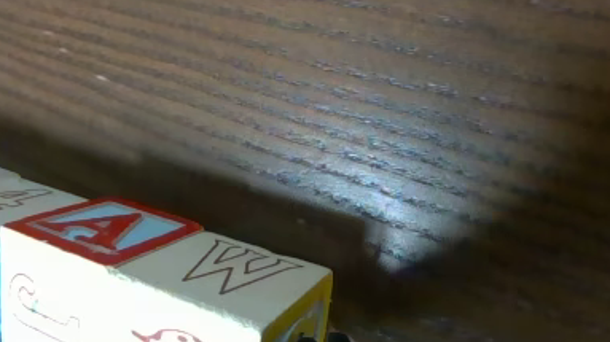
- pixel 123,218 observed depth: 11.1 cm
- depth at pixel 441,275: 9.3 cm
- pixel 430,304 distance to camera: 9.5 cm
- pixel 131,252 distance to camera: 9.6 cm
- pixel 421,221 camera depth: 9.3 cm
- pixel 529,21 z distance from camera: 8.1 cm
